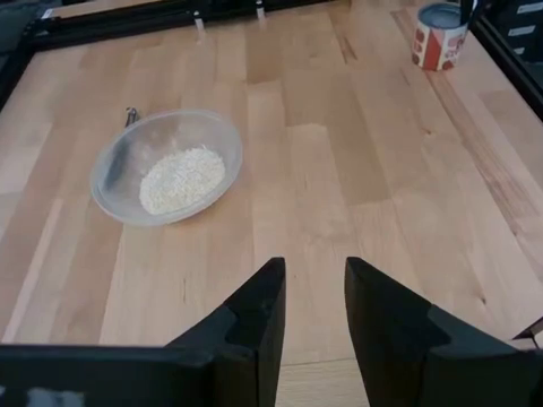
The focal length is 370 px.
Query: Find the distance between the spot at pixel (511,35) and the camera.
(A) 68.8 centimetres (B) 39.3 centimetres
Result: A
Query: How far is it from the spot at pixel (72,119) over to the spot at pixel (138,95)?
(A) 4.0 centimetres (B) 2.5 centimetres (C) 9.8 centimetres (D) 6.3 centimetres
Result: C
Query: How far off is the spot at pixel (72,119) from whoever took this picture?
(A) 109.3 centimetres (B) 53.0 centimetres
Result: B
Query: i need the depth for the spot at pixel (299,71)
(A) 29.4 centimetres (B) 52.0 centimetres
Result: B
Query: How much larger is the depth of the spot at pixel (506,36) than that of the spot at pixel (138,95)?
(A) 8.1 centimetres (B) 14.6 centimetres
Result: B
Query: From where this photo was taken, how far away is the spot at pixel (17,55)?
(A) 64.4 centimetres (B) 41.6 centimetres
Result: A
